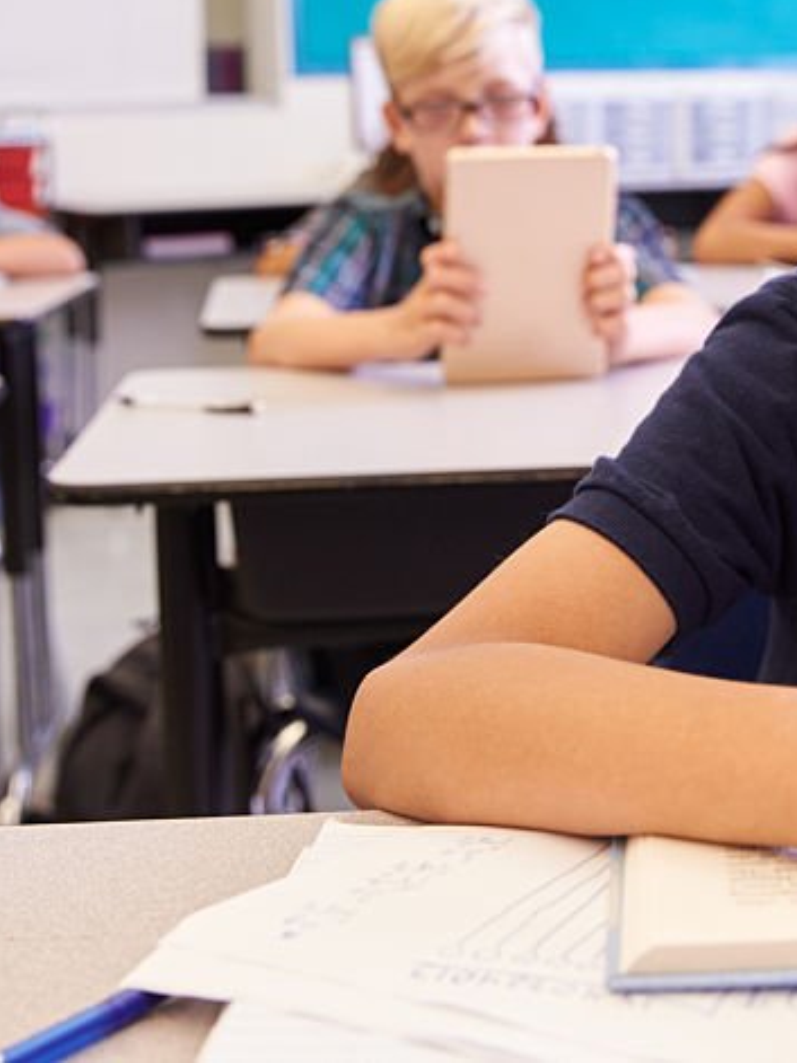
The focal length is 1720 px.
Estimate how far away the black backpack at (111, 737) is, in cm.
201.0
